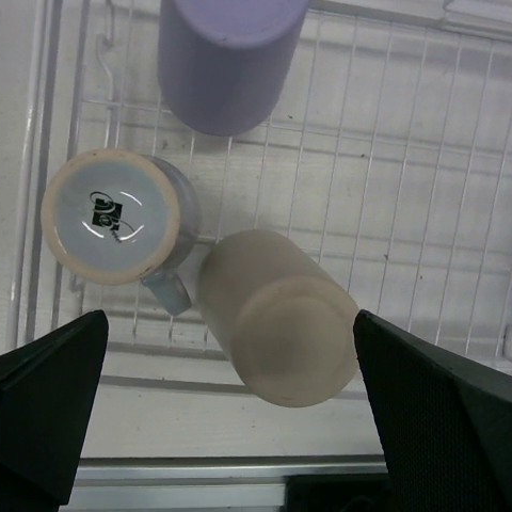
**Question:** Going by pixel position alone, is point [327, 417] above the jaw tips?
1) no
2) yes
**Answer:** 1

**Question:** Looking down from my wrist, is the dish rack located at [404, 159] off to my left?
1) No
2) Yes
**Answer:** 1

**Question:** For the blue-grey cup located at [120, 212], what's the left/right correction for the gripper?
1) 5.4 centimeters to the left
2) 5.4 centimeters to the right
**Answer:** 1

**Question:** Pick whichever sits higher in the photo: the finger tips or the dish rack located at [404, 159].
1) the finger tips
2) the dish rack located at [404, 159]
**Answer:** 2

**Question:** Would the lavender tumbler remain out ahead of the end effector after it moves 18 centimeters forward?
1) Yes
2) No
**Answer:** 2

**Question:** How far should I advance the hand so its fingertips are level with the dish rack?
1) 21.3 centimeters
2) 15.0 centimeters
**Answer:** 1

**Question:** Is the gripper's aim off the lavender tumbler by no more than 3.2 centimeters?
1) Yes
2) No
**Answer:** 2

